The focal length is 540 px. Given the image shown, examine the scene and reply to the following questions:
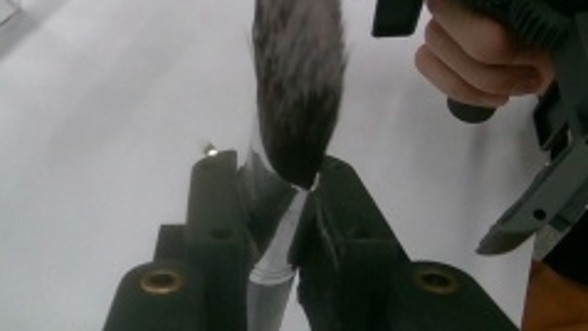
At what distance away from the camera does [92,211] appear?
0.241 metres

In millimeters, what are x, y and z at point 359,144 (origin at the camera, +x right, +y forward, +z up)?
(37, 322, 12)

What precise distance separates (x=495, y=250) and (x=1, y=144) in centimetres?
21.7

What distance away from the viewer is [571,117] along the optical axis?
0.176 metres

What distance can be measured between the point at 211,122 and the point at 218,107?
1.2cm

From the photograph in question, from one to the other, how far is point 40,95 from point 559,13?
0.760 ft

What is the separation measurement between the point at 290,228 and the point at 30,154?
20.4 centimetres

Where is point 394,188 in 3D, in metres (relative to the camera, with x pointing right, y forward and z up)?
(0.054, 0.311, -0.013)

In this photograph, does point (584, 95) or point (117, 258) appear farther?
point (117, 258)

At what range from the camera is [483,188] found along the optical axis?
0.334 meters

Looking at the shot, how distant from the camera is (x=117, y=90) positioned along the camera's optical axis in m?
0.284

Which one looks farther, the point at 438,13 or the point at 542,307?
the point at 542,307

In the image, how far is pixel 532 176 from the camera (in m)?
0.355

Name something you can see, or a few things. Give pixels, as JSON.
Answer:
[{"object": "makeup brush", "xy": [297, 53]}]

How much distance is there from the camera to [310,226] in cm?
8.9

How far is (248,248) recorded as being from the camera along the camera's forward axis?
0.080m

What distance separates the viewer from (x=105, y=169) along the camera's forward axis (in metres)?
0.255

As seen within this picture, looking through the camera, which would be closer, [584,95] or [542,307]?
[584,95]
